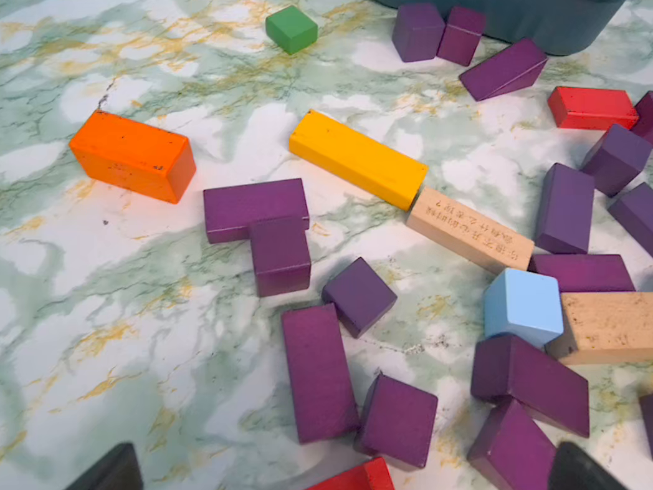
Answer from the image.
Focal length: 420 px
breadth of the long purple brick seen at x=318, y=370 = 2.9 cm
